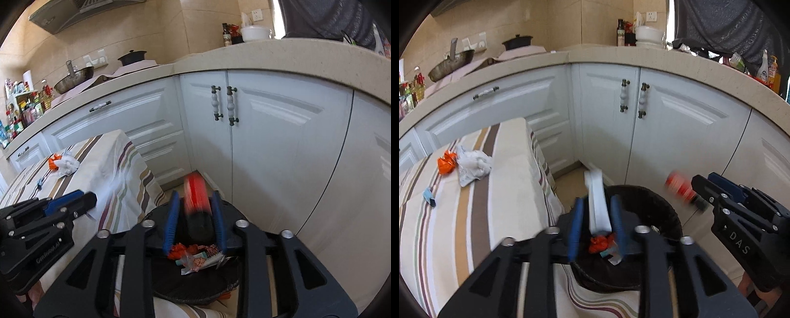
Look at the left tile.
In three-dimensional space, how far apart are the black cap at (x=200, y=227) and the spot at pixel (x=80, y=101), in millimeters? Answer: ~748 millimeters
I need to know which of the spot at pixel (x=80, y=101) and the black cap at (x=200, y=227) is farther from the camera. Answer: The spot at pixel (x=80, y=101) sits farther back.
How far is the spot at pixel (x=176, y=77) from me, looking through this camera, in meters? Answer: Roughly 0.684 meters from the viewpoint.
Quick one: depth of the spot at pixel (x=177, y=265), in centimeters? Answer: That's 32.9 centimeters.
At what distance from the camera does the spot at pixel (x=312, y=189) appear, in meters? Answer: About 0.252 meters from the camera.
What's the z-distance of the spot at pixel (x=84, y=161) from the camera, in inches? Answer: I'd estimate 11.3 inches.
